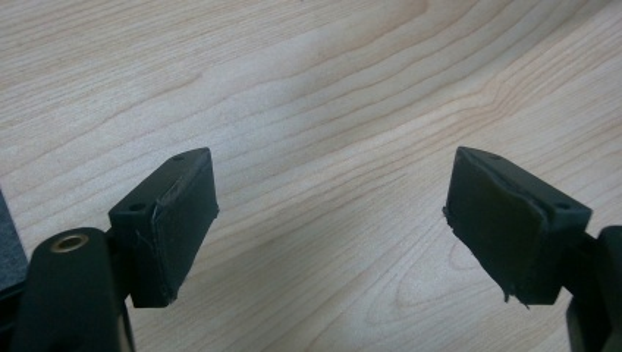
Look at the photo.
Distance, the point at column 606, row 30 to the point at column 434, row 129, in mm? I'd say 137 millimeters.
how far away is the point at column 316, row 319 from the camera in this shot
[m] Estimated at 0.126 meters.
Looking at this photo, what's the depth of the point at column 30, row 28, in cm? Its depth is about 14.2 centimeters.
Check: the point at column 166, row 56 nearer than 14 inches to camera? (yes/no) Yes
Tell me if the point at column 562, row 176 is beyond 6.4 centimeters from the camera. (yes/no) Yes
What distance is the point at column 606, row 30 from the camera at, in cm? The point at column 606, row 30 sits about 19.0 centimeters away.
